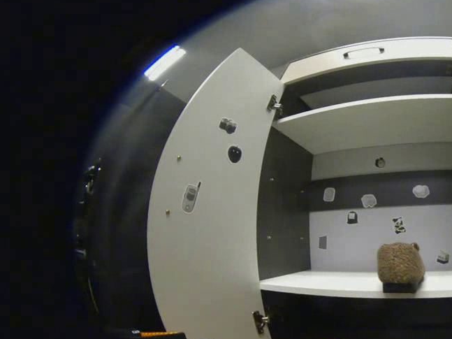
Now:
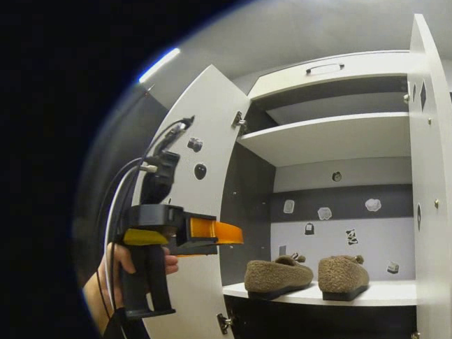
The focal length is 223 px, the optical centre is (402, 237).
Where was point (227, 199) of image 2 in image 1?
[264, 185]
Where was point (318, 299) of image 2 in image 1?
[375, 292]
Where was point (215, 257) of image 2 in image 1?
[252, 248]
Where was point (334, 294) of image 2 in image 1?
[397, 285]
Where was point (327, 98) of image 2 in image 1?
[367, 81]
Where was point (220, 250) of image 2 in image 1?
[257, 240]
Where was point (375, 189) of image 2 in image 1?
[422, 175]
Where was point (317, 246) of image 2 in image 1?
[361, 235]
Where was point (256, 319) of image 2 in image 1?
[295, 316]
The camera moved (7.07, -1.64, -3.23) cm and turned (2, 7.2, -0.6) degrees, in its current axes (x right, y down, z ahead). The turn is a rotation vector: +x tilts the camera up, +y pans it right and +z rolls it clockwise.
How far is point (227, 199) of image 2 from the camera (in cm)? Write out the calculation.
Same point in image 1: (264, 185)
Lens distortion: too large to triangulate
Estimated depth ≈ 44.9 cm
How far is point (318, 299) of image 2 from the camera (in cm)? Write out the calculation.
Same point in image 1: (375, 292)
Lens distortion: too large to triangulate
Estimated depth ≈ 41.3 cm
